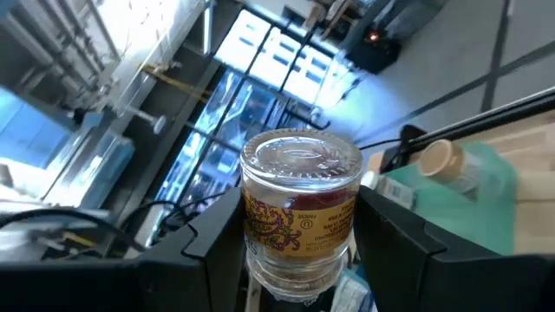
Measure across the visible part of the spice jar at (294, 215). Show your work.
True size ≈ 3.6 cm
Opposite edges: (246, 210), (352, 222)
Size in pixels = sqrt((352 - 246)^2 + (222 - 210)^2) = 107 px
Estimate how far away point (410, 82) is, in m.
2.67
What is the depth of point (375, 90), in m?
3.39
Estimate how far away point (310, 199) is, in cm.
8.4
